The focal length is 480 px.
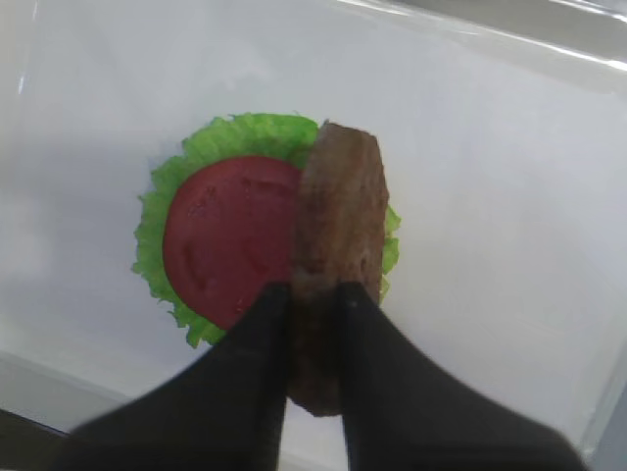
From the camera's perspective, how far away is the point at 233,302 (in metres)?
0.223

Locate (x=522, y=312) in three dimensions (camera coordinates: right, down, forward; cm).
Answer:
(9.7, 4.3, 22.6)

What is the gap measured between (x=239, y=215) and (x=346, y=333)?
12.8 cm

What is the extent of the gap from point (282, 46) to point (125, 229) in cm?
12.1

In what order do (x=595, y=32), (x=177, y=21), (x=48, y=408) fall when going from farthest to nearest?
1. (x=48, y=408)
2. (x=177, y=21)
3. (x=595, y=32)

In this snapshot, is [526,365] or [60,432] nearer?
[526,365]

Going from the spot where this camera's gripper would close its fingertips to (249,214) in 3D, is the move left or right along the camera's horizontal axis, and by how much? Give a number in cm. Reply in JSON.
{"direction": "left", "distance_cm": 3.0}

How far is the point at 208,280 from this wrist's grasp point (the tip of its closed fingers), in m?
0.112

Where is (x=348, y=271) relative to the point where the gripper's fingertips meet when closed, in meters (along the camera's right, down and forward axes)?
(0.009, -0.012, 0.002)

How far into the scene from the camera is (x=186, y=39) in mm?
227

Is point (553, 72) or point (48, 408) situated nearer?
point (553, 72)

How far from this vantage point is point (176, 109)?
0.233 metres

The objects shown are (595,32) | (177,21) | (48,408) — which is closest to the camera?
(595,32)

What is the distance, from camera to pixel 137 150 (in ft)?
0.786

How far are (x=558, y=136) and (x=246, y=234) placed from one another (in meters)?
0.145

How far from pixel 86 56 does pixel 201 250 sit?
112mm

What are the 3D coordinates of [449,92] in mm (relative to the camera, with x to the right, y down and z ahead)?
(59, -57, 214)

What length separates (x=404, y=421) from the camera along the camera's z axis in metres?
0.059

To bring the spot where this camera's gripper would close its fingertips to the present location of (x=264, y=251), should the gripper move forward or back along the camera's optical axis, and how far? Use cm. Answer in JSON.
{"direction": "forward", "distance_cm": 9.4}

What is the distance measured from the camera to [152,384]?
0.261m

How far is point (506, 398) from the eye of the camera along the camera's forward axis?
23.4 cm

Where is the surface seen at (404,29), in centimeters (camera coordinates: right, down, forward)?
(3.9, -8.4, 21.3)

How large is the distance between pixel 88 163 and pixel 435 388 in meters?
0.226

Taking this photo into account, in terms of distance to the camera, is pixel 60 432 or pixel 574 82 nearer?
pixel 574 82

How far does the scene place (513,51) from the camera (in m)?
0.208

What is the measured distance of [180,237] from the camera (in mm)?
223
